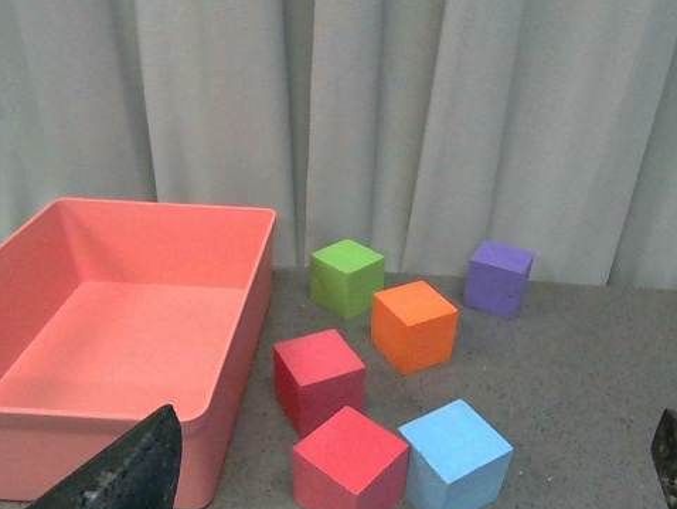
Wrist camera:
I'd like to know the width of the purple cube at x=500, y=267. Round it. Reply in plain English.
The estimated width of the purple cube at x=500, y=267 is 0.06m.

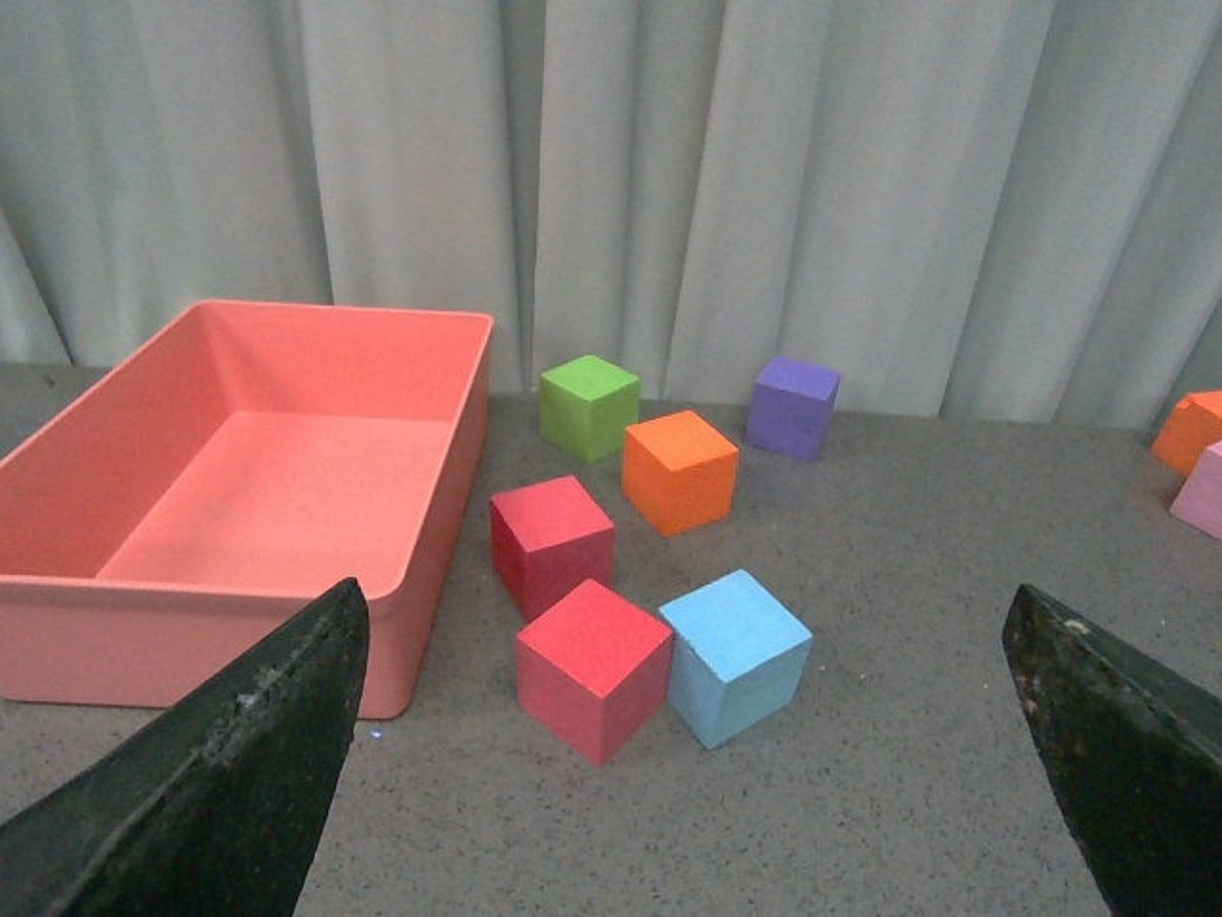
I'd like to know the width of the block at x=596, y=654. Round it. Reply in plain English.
The estimated width of the block at x=596, y=654 is 0.08m.

